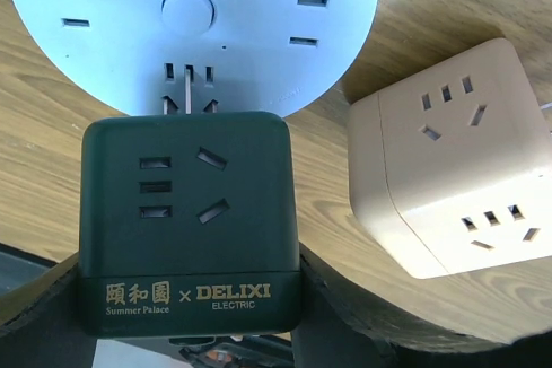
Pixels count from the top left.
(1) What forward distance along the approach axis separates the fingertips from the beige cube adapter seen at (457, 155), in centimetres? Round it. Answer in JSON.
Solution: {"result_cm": 1}
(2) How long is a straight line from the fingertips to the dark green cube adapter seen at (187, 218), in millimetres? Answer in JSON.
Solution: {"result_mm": 39}
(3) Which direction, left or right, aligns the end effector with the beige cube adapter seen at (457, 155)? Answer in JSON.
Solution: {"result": "right"}
